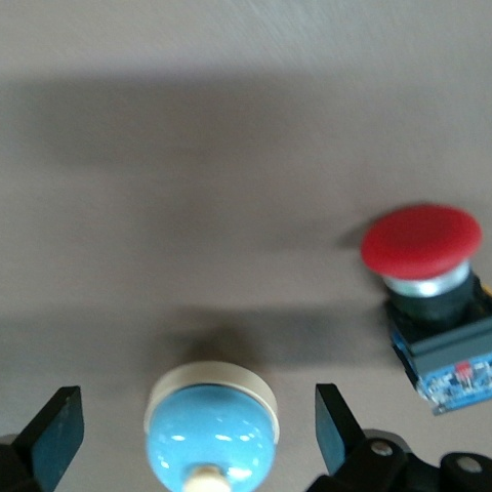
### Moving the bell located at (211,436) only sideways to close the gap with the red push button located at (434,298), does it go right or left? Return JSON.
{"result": "right"}

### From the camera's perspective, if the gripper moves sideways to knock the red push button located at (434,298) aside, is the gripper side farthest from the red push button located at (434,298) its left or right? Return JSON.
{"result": "left"}

